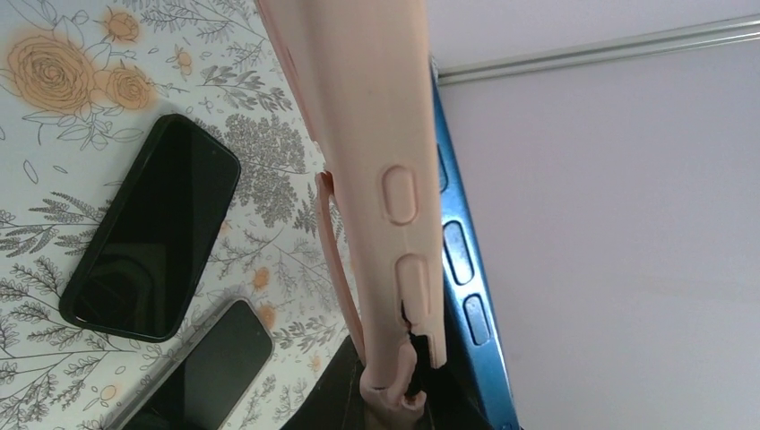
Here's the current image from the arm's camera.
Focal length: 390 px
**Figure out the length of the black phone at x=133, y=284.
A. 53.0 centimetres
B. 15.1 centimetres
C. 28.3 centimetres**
B

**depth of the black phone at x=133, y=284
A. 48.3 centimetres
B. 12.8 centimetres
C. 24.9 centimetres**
C

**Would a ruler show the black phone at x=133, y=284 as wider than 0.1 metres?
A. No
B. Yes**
A

